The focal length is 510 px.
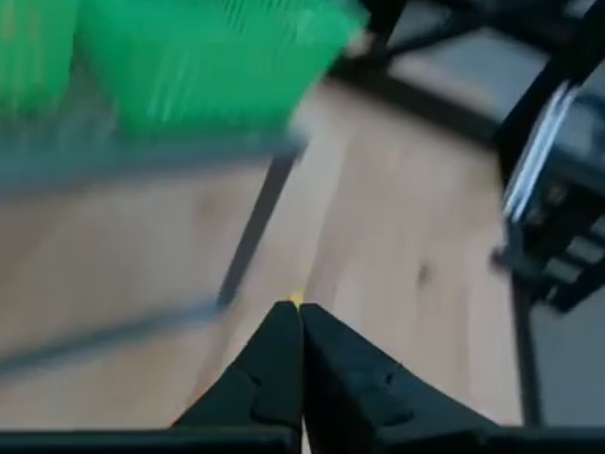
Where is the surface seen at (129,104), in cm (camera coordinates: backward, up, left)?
(-20.1, 5.0, 7.1)

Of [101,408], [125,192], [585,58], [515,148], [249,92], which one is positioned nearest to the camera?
[249,92]

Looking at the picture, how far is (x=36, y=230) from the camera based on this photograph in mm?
341

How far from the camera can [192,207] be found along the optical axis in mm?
413

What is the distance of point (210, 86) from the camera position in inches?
8.28

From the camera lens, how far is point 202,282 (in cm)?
36.8

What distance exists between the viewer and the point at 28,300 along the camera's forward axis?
306 millimetres

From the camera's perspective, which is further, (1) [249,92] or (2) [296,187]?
(2) [296,187]

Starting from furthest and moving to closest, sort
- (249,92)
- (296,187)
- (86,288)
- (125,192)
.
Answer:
1. (296,187)
2. (125,192)
3. (86,288)
4. (249,92)

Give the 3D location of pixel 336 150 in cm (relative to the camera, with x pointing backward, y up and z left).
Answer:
(-54.6, 8.2, -3.5)

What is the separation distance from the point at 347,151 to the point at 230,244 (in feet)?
0.68

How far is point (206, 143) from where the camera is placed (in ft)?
0.75

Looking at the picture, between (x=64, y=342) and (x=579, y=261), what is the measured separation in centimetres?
65.7

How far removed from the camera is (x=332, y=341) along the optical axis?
0.281ft

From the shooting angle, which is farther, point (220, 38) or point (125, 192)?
point (125, 192)

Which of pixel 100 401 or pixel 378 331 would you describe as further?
pixel 378 331

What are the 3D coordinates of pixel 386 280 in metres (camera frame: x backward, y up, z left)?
(-0.441, -0.046, -0.070)

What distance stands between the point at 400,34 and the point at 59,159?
49.8 centimetres

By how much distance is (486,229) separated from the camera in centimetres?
54.8

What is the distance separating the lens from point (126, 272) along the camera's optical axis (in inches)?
13.69

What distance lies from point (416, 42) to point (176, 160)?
0.45 m

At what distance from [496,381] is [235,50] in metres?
0.34

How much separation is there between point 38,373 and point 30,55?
0.19m
